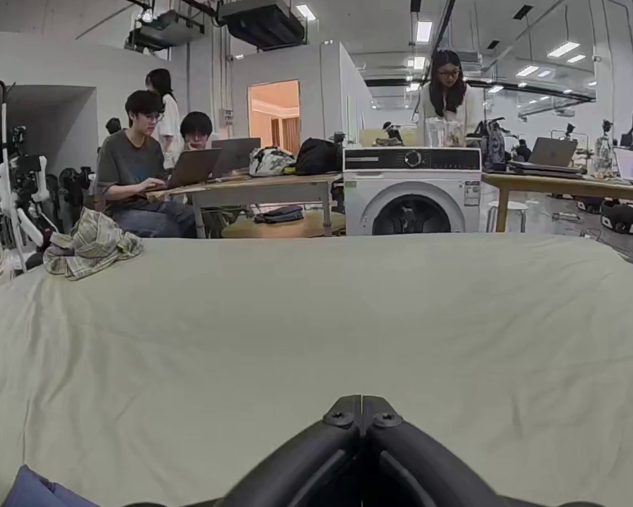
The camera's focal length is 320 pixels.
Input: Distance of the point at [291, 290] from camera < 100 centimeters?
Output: yes
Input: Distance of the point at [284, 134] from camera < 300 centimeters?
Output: no
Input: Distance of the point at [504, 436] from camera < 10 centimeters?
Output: no
